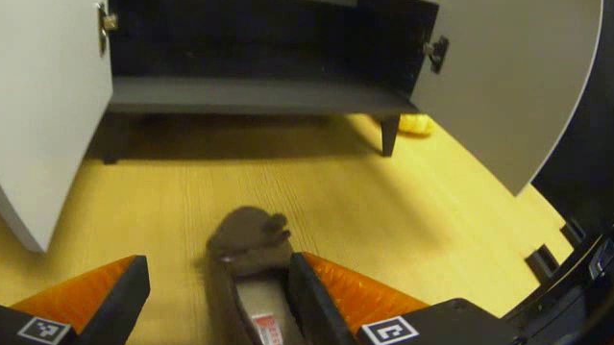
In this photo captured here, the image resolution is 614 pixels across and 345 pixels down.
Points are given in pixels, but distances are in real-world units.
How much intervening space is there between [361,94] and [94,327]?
0.451m

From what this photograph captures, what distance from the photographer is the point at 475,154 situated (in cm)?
37.3

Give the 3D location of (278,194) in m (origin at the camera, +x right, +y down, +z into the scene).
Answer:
(-0.038, 0.035, 0.419)

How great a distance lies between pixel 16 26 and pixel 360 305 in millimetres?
226

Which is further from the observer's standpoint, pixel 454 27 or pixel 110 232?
pixel 454 27

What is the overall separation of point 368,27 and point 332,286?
0.581m

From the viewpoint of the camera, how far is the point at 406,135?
2.076ft

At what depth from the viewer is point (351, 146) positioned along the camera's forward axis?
0.553 metres

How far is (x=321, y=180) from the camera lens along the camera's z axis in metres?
0.464

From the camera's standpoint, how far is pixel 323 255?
360 mm

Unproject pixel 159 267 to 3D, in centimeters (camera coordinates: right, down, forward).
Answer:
(-14.6, 12.3, 28.9)

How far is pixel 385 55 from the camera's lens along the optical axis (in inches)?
20.41

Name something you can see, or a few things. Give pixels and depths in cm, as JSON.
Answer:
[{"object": "wooden floor", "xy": [183, 199], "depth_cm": 36.9}]

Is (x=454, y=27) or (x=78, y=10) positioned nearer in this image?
(x=78, y=10)

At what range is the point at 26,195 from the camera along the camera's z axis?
5.18 inches

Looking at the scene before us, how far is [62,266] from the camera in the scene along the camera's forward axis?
24.1cm

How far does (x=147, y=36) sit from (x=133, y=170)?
0.312m

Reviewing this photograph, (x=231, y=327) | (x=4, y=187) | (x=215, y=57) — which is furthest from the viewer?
(x=215, y=57)
